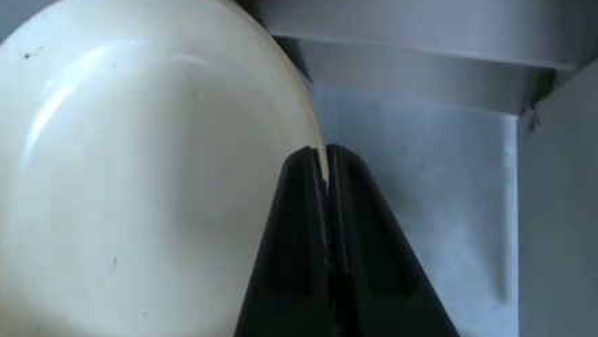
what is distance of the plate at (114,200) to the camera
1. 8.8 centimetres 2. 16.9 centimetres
2.

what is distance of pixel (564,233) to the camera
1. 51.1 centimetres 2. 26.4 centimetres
1.

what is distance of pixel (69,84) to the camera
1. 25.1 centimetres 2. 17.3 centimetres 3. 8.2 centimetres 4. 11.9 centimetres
2.

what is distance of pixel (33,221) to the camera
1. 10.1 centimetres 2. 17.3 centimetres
2.

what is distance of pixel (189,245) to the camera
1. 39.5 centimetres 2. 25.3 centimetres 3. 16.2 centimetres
3.

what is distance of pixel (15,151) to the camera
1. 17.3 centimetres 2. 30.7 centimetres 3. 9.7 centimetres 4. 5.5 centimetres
1.

